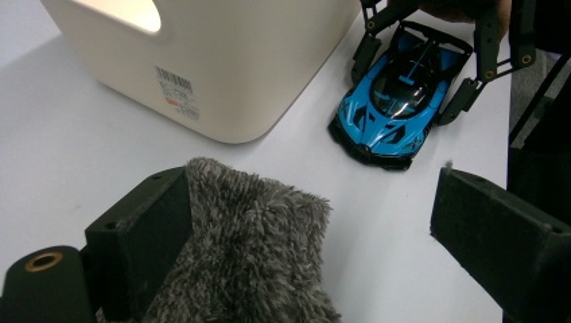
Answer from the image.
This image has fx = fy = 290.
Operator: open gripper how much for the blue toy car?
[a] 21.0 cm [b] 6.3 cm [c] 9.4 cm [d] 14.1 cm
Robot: [b] 6.3 cm
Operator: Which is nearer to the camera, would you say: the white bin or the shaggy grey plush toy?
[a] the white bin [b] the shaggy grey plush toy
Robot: [b] the shaggy grey plush toy
